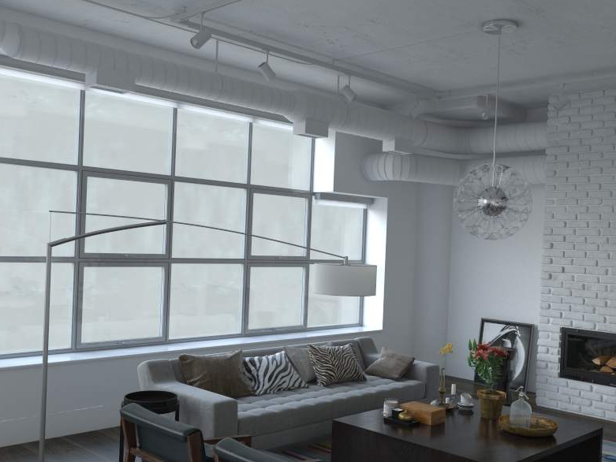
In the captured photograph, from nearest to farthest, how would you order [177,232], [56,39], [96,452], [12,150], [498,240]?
[56,39] → [96,452] → [498,240] → [12,150] → [177,232]

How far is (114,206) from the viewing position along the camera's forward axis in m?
22.2

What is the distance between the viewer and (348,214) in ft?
104

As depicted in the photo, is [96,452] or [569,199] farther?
[569,199]

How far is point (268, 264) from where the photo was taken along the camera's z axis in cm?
744

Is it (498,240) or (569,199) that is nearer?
(569,199)

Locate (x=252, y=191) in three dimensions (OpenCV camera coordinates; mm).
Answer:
(-568, -403, 7276)

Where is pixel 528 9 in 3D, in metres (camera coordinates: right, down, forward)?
(1.48, -1.48, 4.66)

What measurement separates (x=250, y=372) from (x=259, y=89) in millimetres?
2368

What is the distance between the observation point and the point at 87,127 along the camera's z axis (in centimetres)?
2181

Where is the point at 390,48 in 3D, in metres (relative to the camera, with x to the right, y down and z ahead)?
(0.68, -1.50, 5.77)

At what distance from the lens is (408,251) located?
8.58 metres

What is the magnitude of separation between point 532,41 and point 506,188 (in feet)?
4.52

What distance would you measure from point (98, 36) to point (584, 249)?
192 inches

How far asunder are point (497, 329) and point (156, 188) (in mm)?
17493

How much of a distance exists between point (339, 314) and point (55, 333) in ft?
44.2

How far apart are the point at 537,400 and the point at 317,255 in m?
22.6

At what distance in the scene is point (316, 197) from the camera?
309 inches

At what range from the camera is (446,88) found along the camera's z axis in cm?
713

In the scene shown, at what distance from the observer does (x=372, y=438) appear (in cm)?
449

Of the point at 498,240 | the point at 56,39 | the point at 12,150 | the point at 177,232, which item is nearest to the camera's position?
the point at 56,39

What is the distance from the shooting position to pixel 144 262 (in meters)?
6.42

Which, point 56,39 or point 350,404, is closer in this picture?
point 56,39
